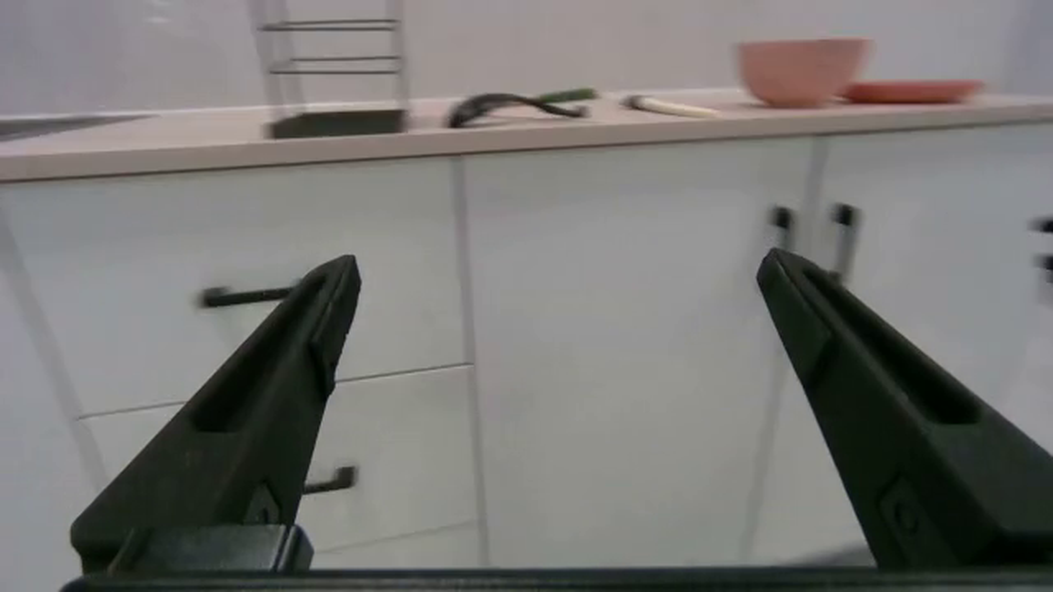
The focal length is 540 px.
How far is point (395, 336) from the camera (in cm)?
55.7
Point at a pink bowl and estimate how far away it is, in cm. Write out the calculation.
Location: (795, 73)
Edge pixels: (740, 75), (858, 71)
Size in the image = √((858 − 740)² + (75 − 71)²) = 118 px
Physical size ≈ 13.5 cm
Distance = focal length × physical size / size in the image = 540 × 13.5 / 118 = 61.8 cm
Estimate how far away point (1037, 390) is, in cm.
73.5
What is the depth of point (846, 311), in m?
0.107
